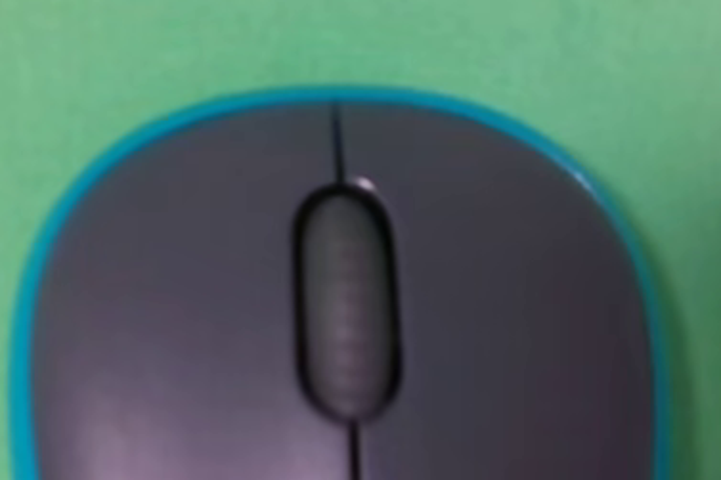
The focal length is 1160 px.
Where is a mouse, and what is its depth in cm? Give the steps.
Position in the image: (339, 396)
Endpoints: (12, 440), (666, 440)
Size in the image = 666 - 12 = 654 px
Real size ~ 6.2 cm
Depth = focal length * real size / size in the image = 1160 * 6.2 / 654 = 11.0 cm
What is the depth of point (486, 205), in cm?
11.3
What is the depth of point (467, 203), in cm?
11.2
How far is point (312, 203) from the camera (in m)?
0.109
